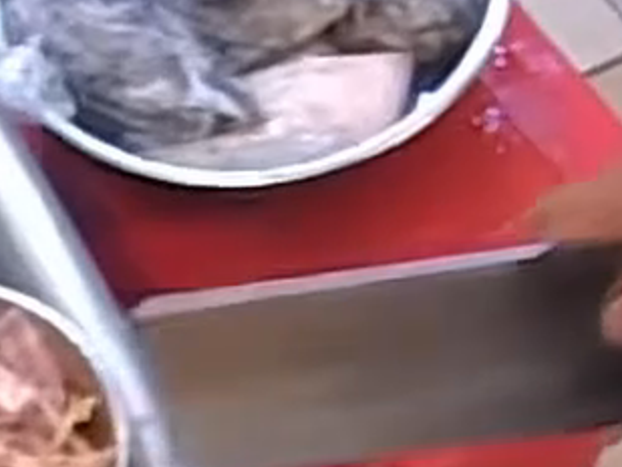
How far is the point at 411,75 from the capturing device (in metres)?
1.100

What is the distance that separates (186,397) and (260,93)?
508 millimetres

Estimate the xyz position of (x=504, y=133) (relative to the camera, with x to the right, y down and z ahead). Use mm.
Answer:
(140, -72, 1132)

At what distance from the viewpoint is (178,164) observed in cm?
103.2

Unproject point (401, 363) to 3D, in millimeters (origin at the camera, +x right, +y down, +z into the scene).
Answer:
(33, 47, 563)

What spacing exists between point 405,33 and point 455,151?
0.302 feet

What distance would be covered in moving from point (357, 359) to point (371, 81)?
54.6 cm

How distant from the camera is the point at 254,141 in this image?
1022 mm

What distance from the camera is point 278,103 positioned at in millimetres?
1043

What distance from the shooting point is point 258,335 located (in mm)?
554

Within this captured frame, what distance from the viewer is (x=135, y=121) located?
1.029m

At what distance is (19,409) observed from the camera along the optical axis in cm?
66.0

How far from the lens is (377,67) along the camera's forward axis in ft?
3.593

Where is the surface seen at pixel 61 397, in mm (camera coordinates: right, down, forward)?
(-110, 73, 682)

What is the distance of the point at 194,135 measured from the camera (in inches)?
40.57
